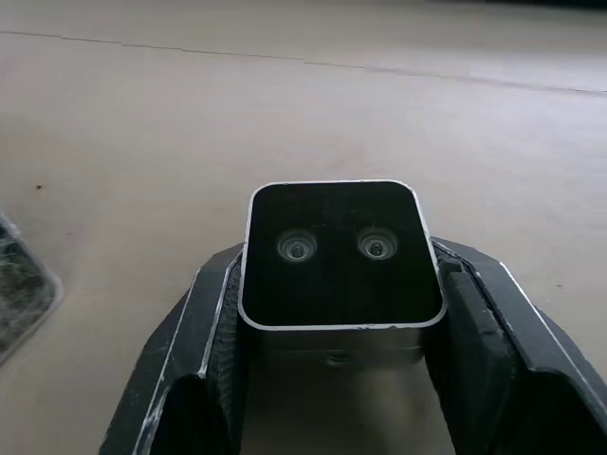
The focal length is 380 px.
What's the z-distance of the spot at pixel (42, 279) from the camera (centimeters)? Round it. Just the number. 10
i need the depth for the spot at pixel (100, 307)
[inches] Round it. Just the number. 4
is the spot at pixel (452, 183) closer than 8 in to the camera yep
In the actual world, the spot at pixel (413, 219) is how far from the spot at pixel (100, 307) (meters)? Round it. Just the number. 0.08
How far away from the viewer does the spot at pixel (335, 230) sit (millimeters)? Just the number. 84
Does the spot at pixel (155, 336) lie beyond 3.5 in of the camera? nope
